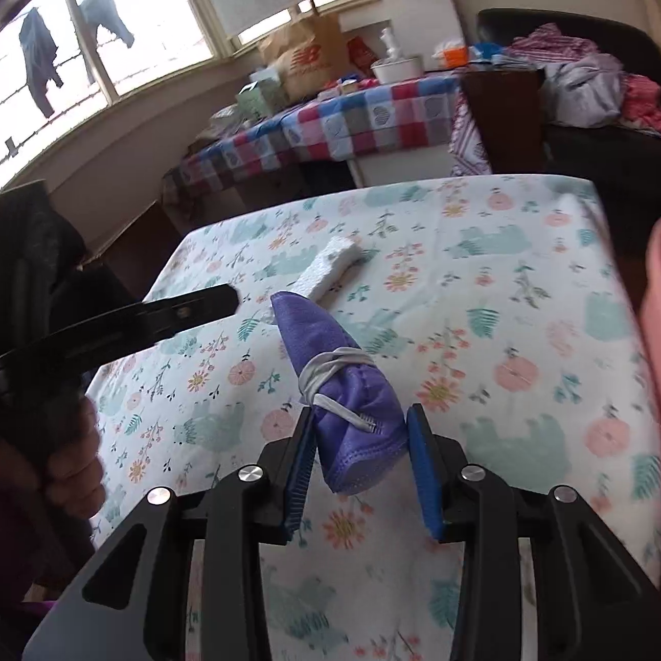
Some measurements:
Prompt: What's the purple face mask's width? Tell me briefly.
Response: I'd say 3.2 cm.

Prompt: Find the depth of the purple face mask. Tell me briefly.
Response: I'd estimate 10.1 cm.

